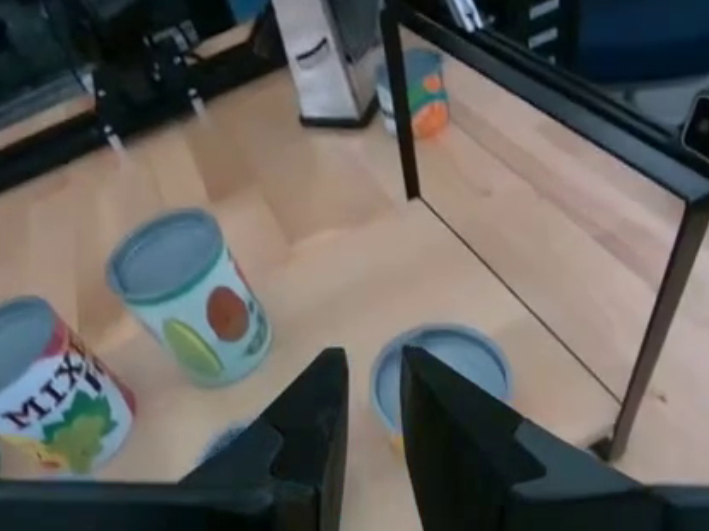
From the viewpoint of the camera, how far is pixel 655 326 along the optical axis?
8.19 inches

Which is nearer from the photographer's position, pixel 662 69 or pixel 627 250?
pixel 627 250

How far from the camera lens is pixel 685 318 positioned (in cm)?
34.3

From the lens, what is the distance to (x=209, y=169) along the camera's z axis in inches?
22.14

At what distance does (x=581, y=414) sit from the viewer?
0.875 feet

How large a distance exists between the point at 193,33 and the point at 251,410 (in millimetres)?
784

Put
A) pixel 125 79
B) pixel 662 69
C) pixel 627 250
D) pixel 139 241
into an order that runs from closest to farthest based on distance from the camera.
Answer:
pixel 139 241 < pixel 627 250 < pixel 125 79 < pixel 662 69

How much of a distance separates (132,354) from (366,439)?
17.0cm

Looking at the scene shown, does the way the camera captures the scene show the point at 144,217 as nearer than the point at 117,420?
No

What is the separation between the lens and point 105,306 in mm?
454

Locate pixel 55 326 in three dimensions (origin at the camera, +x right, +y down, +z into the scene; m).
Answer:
(-0.147, 0.030, 0.262)

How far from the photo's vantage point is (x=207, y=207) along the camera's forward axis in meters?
0.518

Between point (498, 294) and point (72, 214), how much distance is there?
1.475ft

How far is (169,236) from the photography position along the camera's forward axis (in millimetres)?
296

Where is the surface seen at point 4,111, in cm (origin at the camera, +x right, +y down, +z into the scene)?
(-189.3, -83.1, 286.0)

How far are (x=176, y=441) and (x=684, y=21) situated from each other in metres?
1.224

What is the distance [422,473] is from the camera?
0.088 metres

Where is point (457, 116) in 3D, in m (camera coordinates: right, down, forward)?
(0.096, -0.142, 0.536)

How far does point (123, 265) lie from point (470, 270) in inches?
7.88

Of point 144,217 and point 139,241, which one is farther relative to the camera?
point 144,217

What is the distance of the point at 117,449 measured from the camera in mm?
301

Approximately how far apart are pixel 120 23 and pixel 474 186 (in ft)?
1.334

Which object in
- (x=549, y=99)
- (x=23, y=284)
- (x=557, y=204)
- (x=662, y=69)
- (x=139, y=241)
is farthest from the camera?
(x=662, y=69)
